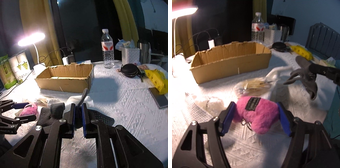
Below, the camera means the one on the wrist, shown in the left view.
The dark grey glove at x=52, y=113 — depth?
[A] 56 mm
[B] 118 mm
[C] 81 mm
[B]
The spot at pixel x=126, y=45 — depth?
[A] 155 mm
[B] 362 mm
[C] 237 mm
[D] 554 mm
[B]
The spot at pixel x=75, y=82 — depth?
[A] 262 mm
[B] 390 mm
[A]
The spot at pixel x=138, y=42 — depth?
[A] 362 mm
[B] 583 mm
[A]
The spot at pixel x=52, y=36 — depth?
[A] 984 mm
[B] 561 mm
[B]
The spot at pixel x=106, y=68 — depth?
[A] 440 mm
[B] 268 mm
[A]
